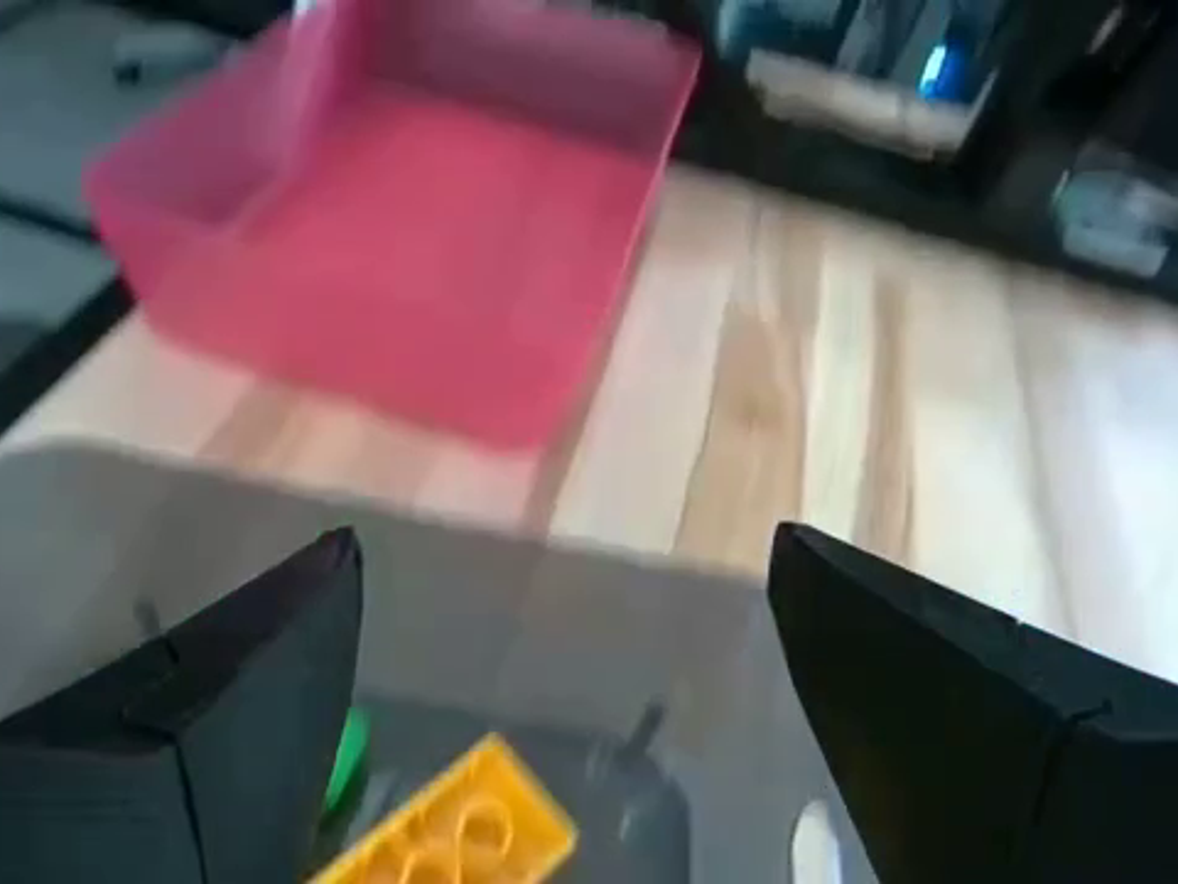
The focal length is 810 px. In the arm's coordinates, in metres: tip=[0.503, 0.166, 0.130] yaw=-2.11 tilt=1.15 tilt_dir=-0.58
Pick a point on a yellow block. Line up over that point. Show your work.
Yellow block: at (452, 823)
Where the gripper would land: (512, 854)
Error right in the image ≈ -0.014 m
Error up in the image ≈ 0.007 m
Image right, in the arm's axes = (cos(yaw), sin(yaw)) = (cos(-2.11), sin(-2.11)) = (-0.513, -0.858)
Image up, in the arm's axes = (-sin(yaw), cos(yaw)) = (0.858, -0.513)
Move = error right × image right + error up × image up = -0.014 × (-0.513, -0.858) + 0.007 × (0.858, -0.513) = (0.013, 0.008) m
Target = tip + move = (0.503, 0.166) + (0.013, 0.008) = (0.516, 0.174) m
Distance to move = √(0.013² + 0.008²) = 0.015 m
Lined up already (within 0.02 m)? 0.015 < 0.02, so yes
